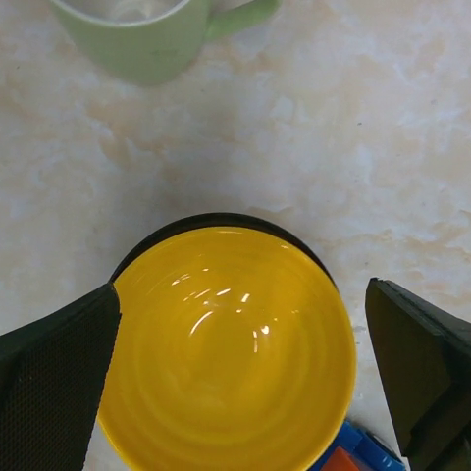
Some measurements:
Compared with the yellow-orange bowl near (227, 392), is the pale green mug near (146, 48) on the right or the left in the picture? left
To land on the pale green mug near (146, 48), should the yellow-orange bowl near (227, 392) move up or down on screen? up
